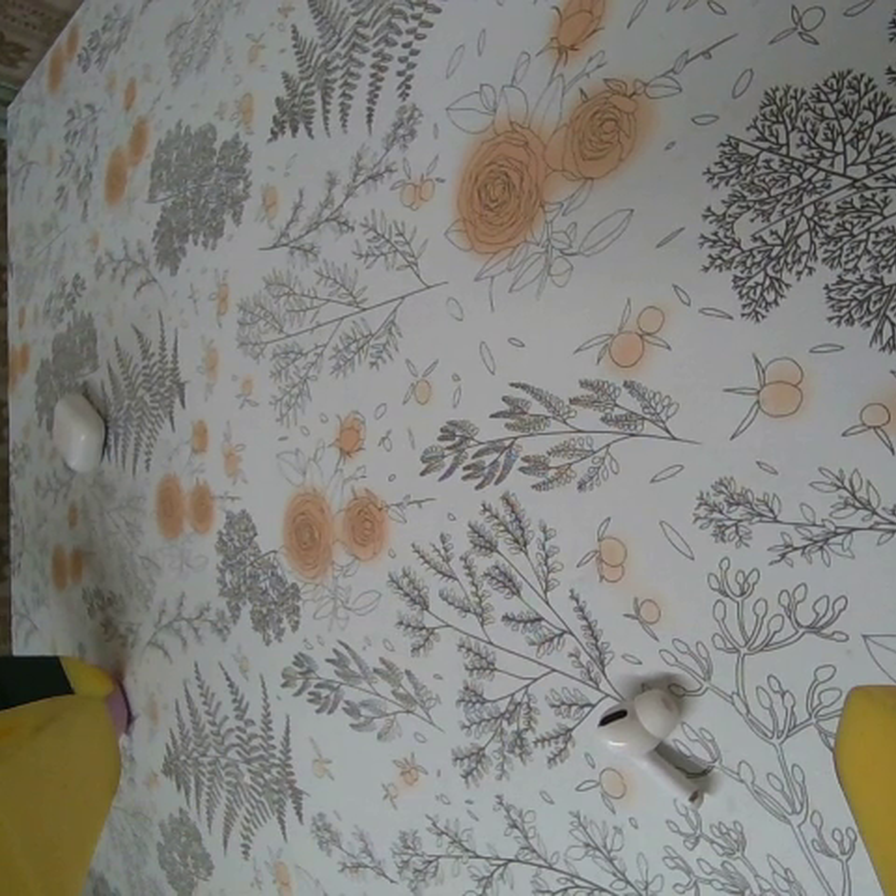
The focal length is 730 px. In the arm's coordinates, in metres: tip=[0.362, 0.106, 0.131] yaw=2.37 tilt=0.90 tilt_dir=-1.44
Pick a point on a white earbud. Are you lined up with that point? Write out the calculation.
White earbud: pixel (639, 723)
Going straight down, the gripper lands at: (815, 610)
Offset right in the picture ≈ -0.045 m
Offset up in the picture ≈ -0.034 m
Picture right, in the arm's axes = (cos(yaw), sin(yaw)) = (cos(2.37), sin(2.37)) = (-0.717, 0.697)
Picture up, in the arm's axes = (-sin(yaw), cos(yaw)) = (-0.697, -0.717)
Move = offset right · picture right + offset up · picture up = -0.045 · (-0.717, 0.697) + (-0.034) · (-0.697, -0.717) = (0.056, -0.007) m
New position = tip + move = (0.362, 0.106) + (0.056, -0.007) = (0.418, 0.099) m
Length of the move = √(0.056² + (-0.007)²) = 0.056 m
Lined up (within 0.02 m)? 0.056 ≥ 0.02, so no
